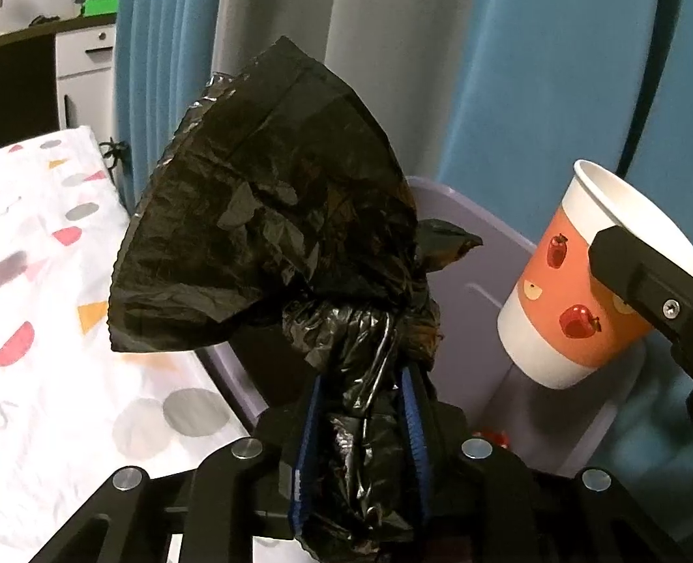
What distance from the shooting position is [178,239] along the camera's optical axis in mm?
76

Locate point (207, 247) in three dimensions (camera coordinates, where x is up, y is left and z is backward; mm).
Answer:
(7, 29, -79)

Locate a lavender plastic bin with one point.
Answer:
[595, 418]

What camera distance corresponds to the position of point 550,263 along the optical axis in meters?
0.12

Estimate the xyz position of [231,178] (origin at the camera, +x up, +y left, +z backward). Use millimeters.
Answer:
(20, 22, -73)

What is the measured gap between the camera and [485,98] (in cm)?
25.9

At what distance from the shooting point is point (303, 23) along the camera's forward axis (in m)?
0.31

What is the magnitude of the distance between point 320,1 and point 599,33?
0.789ft

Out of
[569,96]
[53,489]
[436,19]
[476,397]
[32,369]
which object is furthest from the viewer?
[476,397]

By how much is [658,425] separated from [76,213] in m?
0.47

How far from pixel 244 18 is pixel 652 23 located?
323 mm

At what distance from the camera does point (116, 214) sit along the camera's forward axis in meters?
0.28

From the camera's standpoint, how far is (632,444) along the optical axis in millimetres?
218

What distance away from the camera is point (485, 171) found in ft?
0.93

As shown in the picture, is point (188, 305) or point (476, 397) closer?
point (188, 305)

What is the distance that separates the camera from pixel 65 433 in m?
0.14

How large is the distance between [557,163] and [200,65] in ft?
1.32

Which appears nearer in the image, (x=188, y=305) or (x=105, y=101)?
(x=188, y=305)

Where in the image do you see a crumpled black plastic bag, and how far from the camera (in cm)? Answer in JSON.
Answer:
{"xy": [263, 234], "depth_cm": 8.2}
